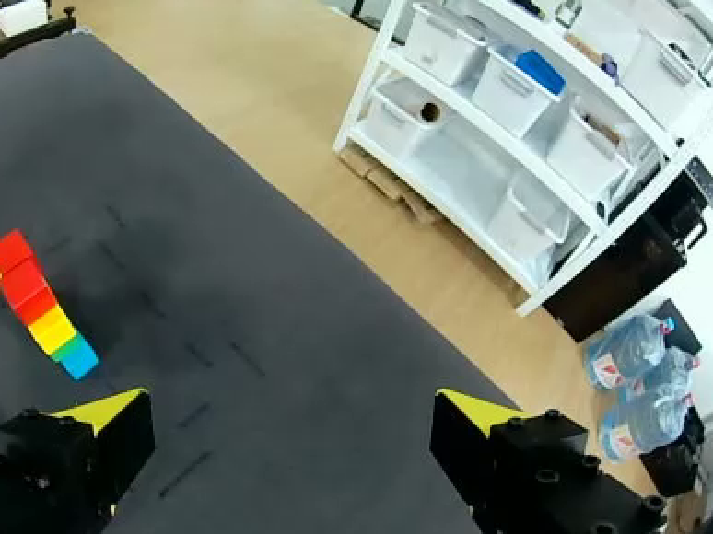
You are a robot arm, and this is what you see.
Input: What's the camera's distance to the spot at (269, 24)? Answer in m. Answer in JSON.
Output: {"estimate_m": 2.31}
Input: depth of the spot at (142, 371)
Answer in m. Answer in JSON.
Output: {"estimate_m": 0.30}
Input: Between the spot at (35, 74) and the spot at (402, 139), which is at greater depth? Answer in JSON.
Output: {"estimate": "spot at (402, 139)"}
